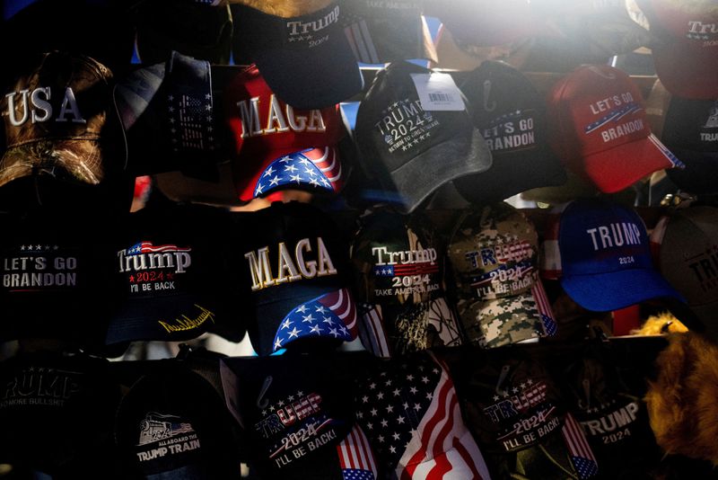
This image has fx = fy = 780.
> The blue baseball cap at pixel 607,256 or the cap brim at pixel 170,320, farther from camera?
The blue baseball cap.
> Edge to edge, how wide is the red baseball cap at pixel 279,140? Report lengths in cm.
~18.5 centimeters.
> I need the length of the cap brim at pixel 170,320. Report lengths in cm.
~16.8 centimeters.
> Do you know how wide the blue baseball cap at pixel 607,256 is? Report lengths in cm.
~18.4 centimeters.
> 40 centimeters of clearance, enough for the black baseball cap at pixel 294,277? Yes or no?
Yes.
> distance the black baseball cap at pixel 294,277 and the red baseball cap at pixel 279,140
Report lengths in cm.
~19.5 centimeters.
